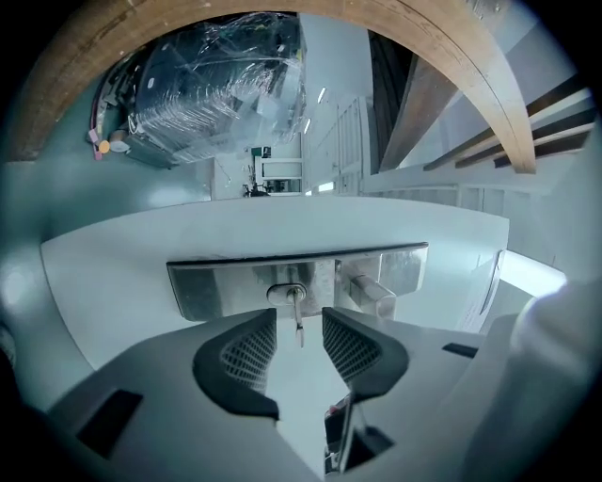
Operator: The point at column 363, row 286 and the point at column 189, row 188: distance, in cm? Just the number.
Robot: 186.1
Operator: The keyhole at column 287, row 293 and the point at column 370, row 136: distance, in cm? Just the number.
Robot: 241.9
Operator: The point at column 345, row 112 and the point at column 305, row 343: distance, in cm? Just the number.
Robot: 346.3
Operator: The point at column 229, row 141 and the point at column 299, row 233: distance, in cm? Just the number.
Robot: 86.2
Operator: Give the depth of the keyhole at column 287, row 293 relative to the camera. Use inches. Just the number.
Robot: 5.4
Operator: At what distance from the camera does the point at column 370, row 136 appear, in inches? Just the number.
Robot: 66.0
